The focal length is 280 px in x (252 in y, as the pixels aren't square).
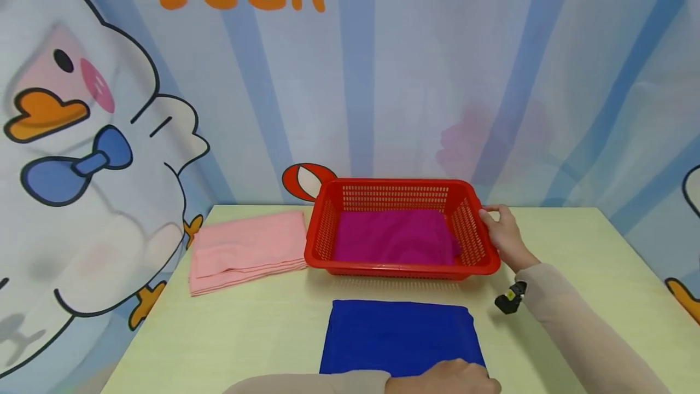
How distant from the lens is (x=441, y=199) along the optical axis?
705 mm

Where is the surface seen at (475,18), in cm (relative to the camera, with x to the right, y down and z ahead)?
(18.7, -29.5, 42.4)

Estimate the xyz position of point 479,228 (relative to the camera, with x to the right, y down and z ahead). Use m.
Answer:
(0.255, 0.068, 0.562)

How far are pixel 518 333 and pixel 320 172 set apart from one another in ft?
1.714

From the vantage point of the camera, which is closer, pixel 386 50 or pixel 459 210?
pixel 386 50

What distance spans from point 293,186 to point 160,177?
0.278 m

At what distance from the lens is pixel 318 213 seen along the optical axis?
59.8 cm

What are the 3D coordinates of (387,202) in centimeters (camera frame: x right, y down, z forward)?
(9.2, 1.3, 70.3)

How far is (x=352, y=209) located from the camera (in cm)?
69.8

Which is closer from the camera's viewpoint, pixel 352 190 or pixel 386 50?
pixel 386 50

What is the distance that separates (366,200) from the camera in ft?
2.314

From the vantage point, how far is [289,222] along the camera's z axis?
693mm

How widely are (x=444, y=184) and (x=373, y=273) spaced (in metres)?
0.291

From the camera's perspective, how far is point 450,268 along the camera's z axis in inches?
19.59

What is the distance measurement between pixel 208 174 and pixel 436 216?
0.563 meters

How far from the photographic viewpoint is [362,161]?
2.117 feet

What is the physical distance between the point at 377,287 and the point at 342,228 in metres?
0.162

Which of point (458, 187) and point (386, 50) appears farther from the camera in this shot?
point (458, 187)

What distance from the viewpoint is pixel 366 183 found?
0.684m

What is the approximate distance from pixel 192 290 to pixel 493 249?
23.15 inches

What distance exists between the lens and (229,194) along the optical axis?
0.746 metres
